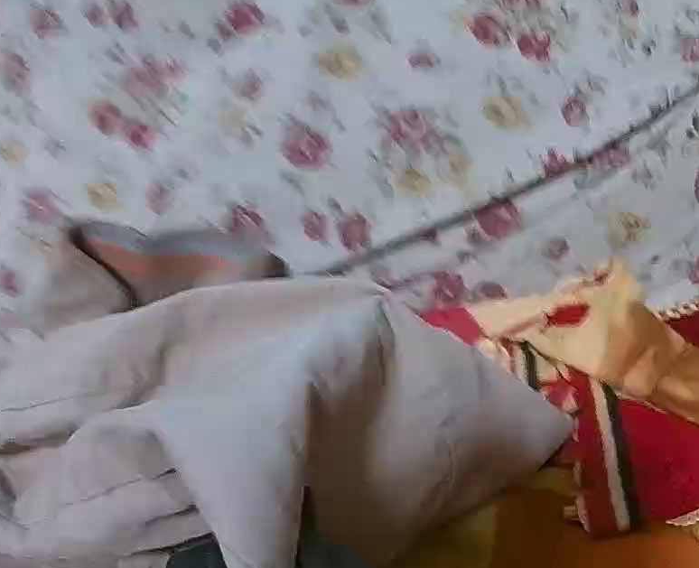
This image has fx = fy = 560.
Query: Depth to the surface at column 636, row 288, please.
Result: Maybe 0.292 m.
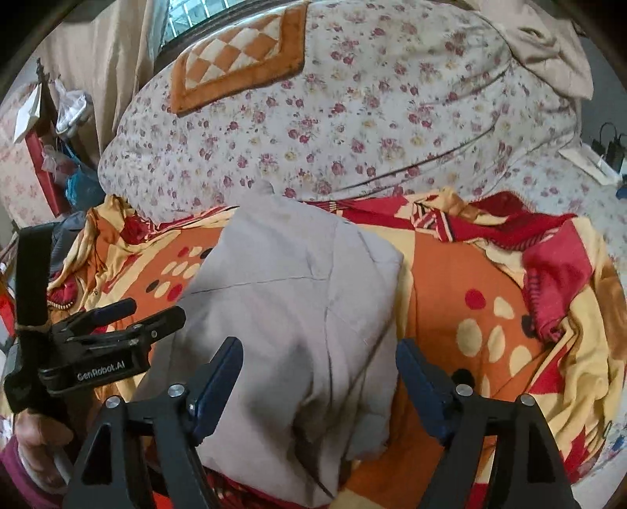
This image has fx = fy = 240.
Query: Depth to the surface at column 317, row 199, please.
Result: Maybe 0.492 m.
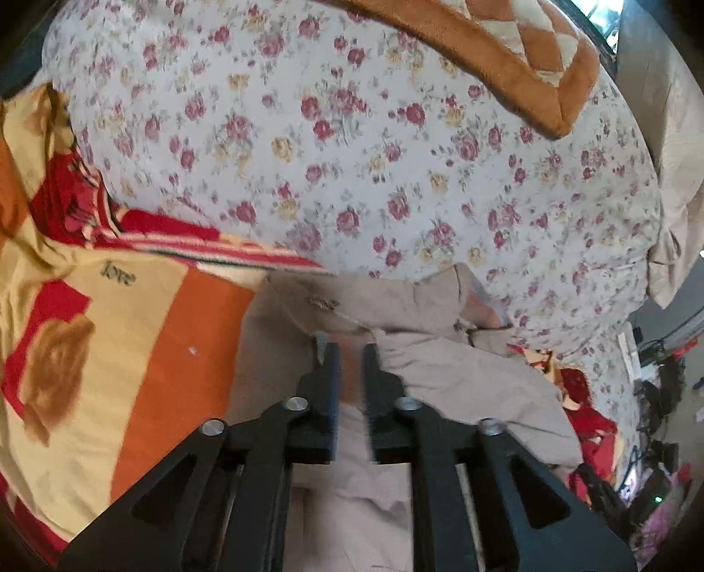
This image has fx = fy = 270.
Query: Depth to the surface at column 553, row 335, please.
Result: Maybe 0.423 m.
